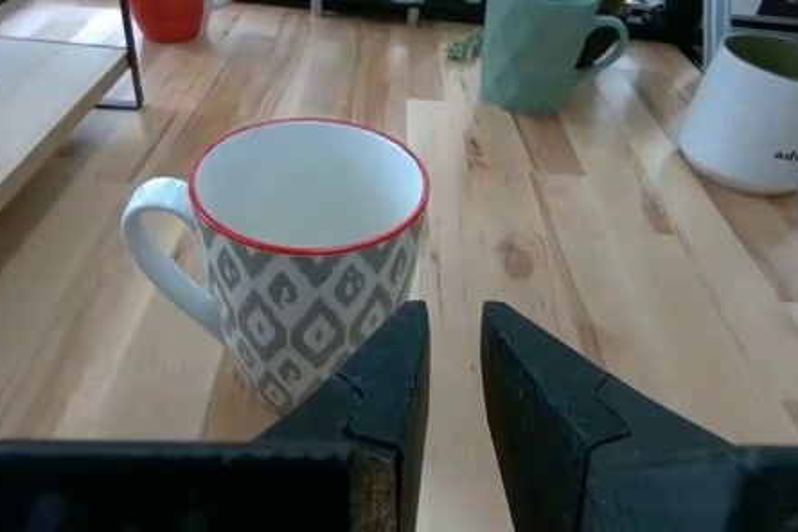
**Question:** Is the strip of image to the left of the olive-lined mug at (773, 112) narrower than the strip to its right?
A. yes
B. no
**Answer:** B

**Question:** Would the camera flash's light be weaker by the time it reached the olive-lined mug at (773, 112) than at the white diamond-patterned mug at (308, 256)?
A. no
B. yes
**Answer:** B

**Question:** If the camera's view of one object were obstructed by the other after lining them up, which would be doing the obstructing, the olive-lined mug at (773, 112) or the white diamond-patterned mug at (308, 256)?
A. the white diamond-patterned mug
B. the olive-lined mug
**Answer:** A

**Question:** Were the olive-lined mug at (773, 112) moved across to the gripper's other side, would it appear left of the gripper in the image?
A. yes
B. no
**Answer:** A

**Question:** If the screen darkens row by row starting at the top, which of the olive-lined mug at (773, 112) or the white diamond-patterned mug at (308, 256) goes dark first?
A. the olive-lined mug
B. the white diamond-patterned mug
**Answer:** A

